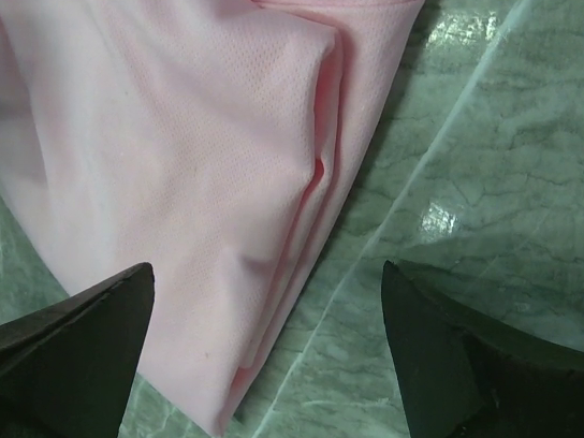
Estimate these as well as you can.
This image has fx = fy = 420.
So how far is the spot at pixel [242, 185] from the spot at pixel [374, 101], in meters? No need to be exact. about 0.05 meters
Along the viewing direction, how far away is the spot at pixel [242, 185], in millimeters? about 151 millimeters
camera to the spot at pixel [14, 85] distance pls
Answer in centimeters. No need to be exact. about 22 centimeters
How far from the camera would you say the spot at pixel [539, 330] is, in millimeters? about 127 millimeters
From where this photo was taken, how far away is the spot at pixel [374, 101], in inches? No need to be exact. about 5 inches
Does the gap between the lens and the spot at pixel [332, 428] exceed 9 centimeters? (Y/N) Y
